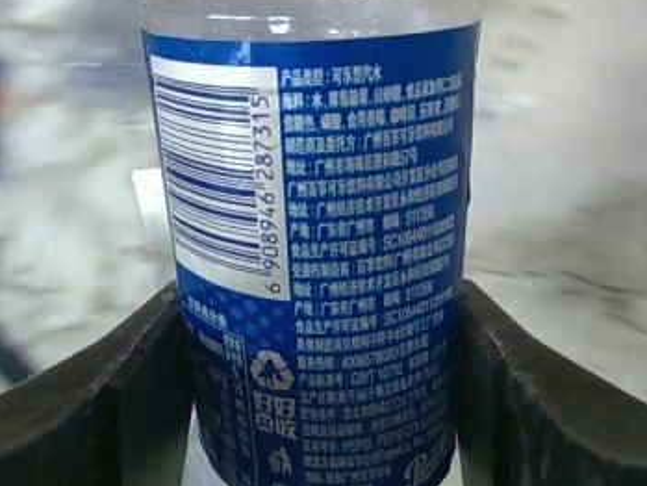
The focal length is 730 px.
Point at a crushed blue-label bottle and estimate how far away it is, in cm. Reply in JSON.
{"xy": [314, 158], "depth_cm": 9.7}
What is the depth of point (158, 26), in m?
0.103
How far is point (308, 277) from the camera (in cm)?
10.3
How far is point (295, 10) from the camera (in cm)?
9.5
